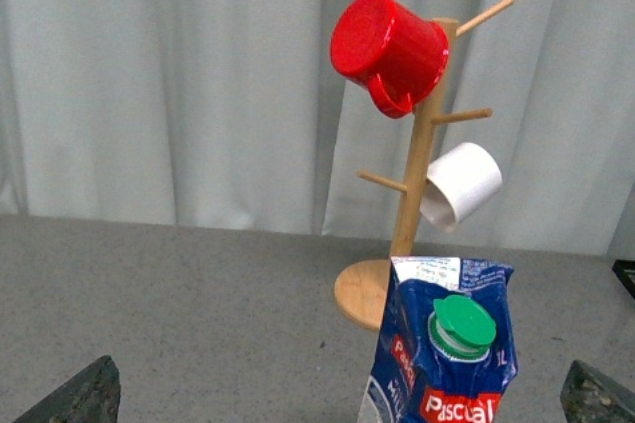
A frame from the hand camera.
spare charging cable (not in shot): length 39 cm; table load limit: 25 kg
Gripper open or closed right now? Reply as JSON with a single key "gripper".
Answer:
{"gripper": "open"}
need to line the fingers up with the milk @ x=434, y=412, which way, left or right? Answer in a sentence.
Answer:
The lateral correction needed for the milk @ x=434, y=412 is to the right.
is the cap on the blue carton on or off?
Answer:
The cap is on and looks shut.
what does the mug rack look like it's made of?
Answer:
It looks like light-coloured wood.
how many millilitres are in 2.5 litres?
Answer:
There are 2500 millilitres in 2.5 litres.
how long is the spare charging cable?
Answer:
39 cm
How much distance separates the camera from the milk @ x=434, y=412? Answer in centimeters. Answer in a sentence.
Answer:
From the look of it, the milk @ x=434, y=412 is 25.3 cm from the camera.
